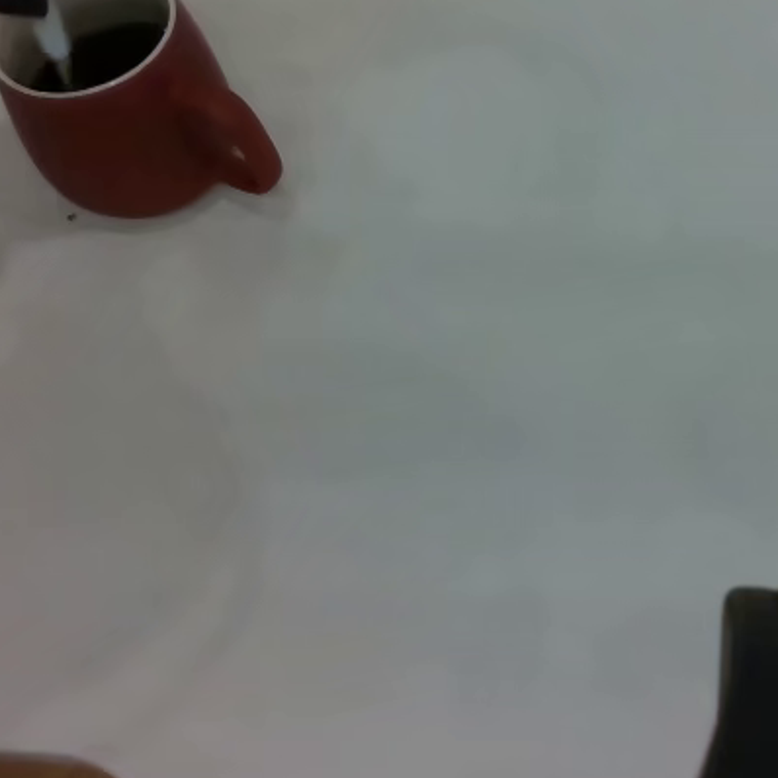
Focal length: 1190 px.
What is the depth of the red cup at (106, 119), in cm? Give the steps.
Real span: about 9.5 cm
Opposite edges: (37, 165), (212, 51)
Span in the image = sqrt((212 - 37)^2 + (165 - 51)^2) = 209 px
Distance = focal length * real span / span in the image = 1190 * 9.5 / 209 = 54.1 cm
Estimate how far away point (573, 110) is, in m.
0.609
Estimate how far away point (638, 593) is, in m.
0.487
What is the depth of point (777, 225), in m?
0.574
